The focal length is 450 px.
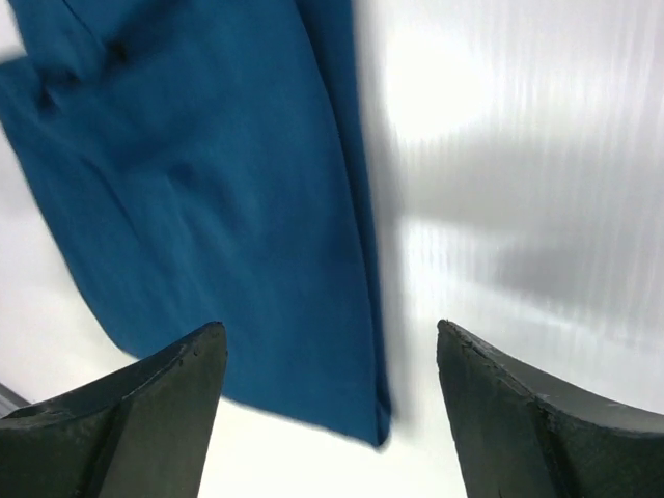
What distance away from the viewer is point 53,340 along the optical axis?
0.417 m

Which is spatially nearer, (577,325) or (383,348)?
(577,325)

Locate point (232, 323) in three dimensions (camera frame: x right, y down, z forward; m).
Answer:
(-0.050, 0.038, 0.229)

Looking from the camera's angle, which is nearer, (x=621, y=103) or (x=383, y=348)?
(x=621, y=103)

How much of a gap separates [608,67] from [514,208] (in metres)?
0.048

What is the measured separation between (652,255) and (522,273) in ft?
0.126

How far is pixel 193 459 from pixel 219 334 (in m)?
0.037

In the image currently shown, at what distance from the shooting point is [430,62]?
0.152 meters

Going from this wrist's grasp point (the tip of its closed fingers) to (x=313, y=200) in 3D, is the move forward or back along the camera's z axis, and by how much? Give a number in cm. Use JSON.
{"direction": "forward", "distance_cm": 3.6}

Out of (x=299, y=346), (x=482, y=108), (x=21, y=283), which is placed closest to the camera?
(x=482, y=108)

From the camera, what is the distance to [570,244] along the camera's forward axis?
0.146 meters

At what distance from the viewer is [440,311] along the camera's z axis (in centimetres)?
18.1

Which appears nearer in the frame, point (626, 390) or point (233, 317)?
point (626, 390)

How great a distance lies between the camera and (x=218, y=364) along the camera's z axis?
137mm

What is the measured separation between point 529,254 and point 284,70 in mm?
112

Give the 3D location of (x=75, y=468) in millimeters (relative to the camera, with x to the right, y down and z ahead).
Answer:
(-36, 31, 62)

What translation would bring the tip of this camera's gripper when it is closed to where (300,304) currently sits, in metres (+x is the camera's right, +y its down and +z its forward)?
(-0.014, -0.003, 0.057)

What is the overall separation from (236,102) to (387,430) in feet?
0.535

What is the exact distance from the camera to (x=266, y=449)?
0.283 m

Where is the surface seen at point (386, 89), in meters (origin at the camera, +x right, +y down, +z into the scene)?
(0.020, -0.057, 0.163)

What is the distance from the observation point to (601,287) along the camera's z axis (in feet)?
0.475

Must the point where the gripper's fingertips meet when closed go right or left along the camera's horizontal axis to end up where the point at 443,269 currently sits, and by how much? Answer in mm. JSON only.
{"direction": "right", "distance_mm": 44}

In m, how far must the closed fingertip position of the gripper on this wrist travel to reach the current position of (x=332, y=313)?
0.051

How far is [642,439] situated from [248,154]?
0.169 meters

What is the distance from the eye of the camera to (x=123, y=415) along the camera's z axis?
0.076 meters

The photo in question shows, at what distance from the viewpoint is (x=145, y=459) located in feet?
0.277

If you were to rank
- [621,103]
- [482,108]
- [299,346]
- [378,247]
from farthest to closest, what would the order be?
[299,346] → [378,247] → [482,108] → [621,103]
